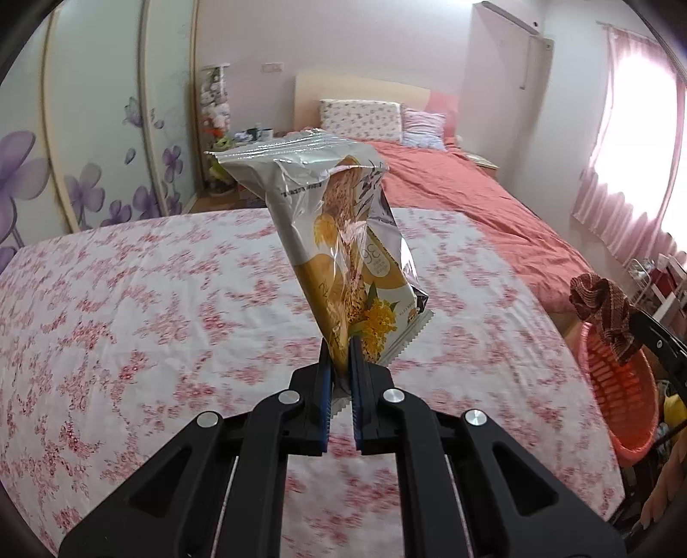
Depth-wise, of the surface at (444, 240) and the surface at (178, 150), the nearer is the surface at (444, 240).
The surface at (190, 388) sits 18.6 cm from the camera.
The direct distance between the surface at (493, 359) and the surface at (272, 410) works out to 24.8 cm.
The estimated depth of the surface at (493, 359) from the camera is 23.5 cm.
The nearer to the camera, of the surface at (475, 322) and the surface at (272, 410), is the surface at (272, 410).
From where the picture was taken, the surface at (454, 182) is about 143.4 cm away.
